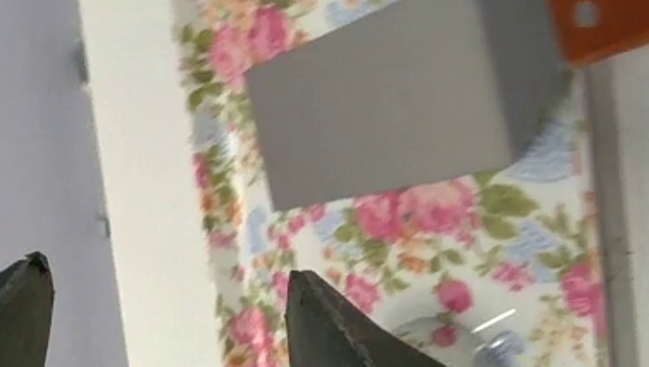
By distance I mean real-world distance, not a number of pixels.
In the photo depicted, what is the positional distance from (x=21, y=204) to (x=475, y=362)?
347 mm

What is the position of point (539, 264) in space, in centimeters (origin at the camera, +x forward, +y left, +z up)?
(27.9, -7.4, -2.9)

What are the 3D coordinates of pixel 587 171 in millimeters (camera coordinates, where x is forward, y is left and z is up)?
(260, -84, 4)

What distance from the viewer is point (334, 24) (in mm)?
327

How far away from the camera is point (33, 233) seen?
51.4cm

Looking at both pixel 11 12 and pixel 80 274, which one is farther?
pixel 80 274

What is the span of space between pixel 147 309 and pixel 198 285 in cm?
7.3

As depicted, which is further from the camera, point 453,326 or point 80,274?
point 80,274

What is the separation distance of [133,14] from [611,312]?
313mm

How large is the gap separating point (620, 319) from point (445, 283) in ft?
0.217

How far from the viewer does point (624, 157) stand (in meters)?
0.256

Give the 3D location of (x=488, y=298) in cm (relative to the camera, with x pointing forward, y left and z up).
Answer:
(29.7, -6.0, -4.4)

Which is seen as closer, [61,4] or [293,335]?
[293,335]

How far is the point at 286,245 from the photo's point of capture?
374 mm

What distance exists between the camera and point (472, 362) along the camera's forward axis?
11.90 inches

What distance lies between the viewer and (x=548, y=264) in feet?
0.909

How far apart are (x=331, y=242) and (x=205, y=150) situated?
0.307ft

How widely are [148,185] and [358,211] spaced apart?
182 mm

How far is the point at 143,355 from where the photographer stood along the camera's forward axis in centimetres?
50.8

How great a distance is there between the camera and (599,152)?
26.1 centimetres

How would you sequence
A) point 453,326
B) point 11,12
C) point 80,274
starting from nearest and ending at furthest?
point 453,326
point 11,12
point 80,274

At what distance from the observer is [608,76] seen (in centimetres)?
25.4

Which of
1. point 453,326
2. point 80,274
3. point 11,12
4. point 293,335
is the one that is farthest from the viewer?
point 80,274
